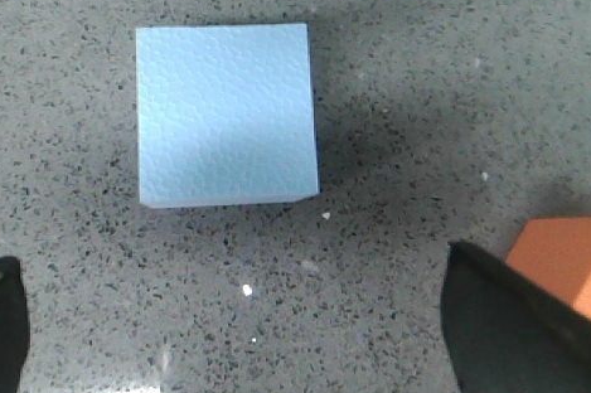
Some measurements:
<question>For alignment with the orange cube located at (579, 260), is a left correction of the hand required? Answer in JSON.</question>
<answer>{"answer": false}</answer>
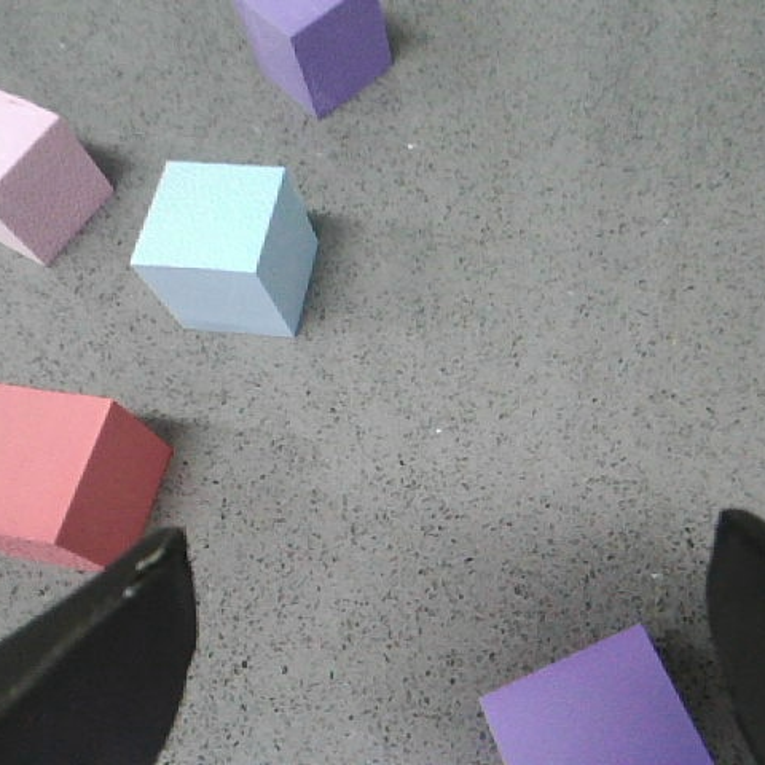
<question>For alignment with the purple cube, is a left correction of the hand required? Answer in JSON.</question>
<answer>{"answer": false}</answer>
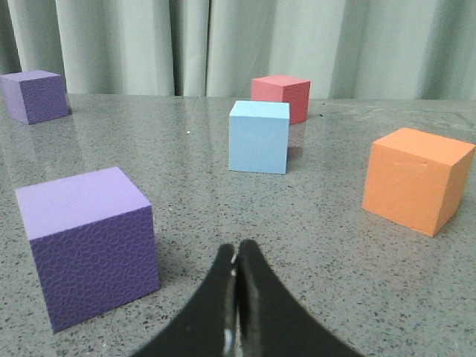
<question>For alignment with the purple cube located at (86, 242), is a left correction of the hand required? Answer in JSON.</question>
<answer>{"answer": true}</answer>
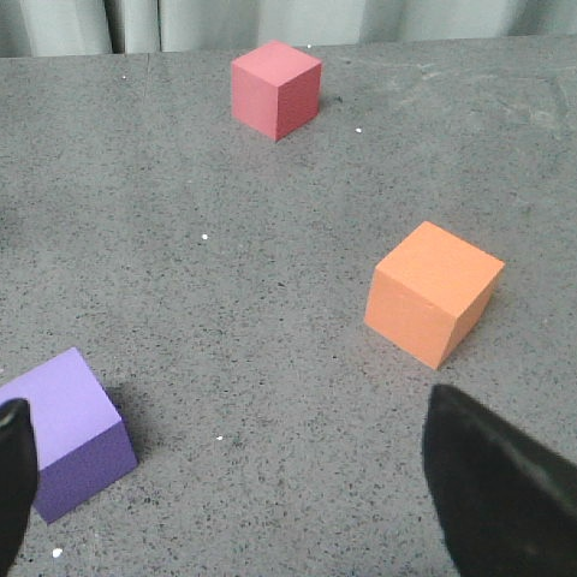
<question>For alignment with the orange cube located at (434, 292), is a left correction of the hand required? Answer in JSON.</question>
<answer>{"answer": false}</answer>
